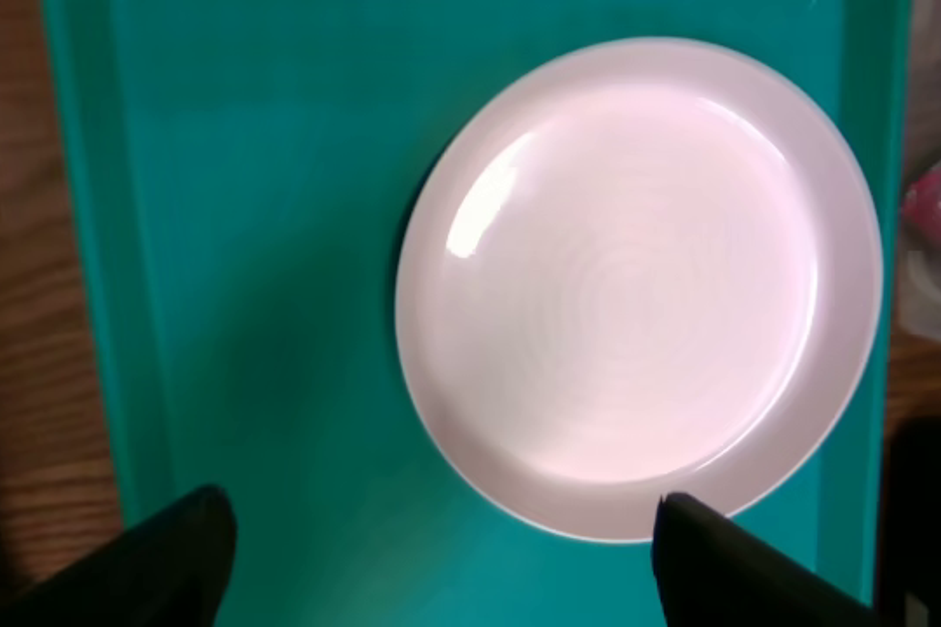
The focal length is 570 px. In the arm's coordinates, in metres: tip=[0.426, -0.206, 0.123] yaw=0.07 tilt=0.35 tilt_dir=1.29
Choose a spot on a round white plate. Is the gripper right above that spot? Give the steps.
Round white plate: pixel (640, 270)
Spot straight below the gripper: (405, 370)
Offset right in the picture ≈ 0.093 m
Offset up in the picture ≈ 0.035 m
Picture right, in the arm's axes = (cos(yaw), sin(yaw)) = (cos(0.07), sin(0.07)) = (0.998, 0.070)
Picture up, in the arm's axes = (-sin(yaw), cos(yaw)) = (-0.070, 0.998)
Move = offset right × picture right + offset up × picture up = 0.093 × (0.998, 0.070) + 0.035 × (-0.070, 0.998) = (0.090, 0.041) m
New position = tip + move = (0.426, -0.206) + (0.090, 0.041) = (0.516, -0.165) m
Distance to move = √(0.090² + 0.041²) = 0.099 m
Lined up (within 0.02 m)? 0.099 ≥ 0.02, so no
